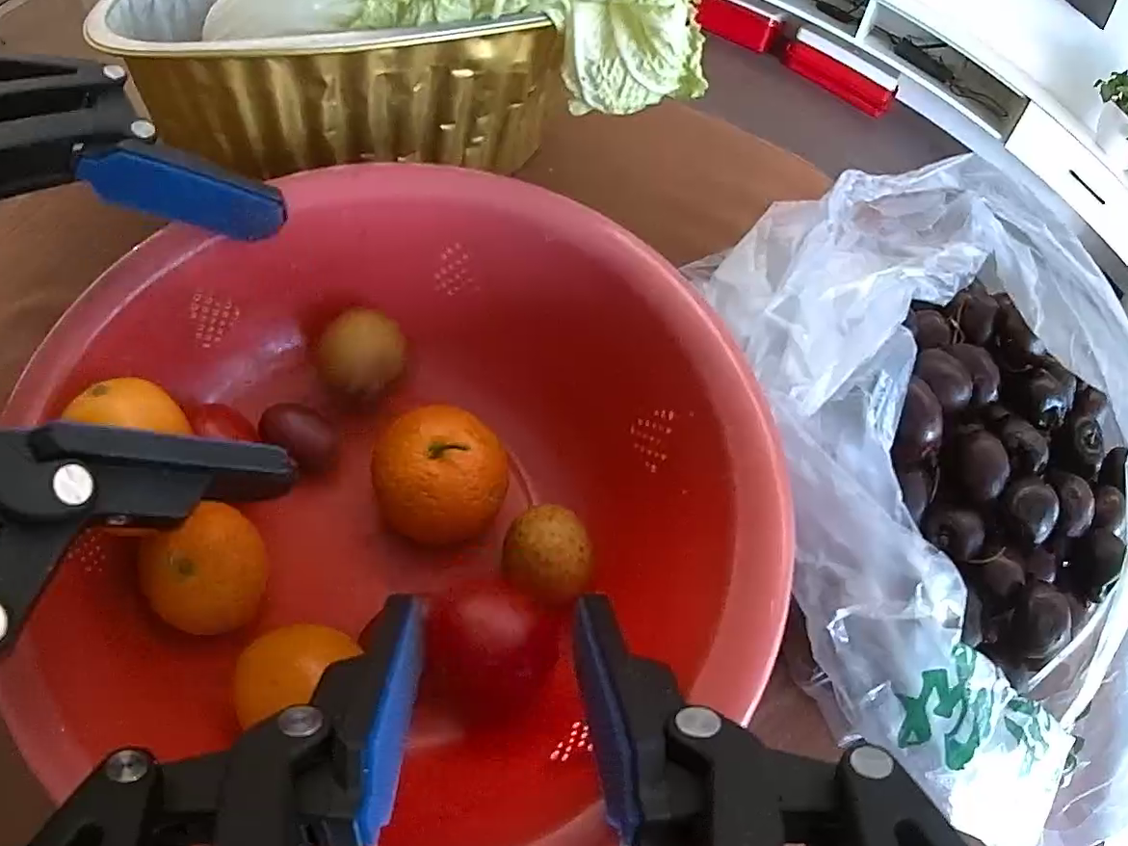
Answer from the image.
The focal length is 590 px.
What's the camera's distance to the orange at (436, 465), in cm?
15.0
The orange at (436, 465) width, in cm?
3.6
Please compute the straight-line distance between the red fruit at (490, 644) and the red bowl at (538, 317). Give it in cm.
9.5
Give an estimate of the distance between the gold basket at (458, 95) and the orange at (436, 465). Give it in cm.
13.5
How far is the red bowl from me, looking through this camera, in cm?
17.0
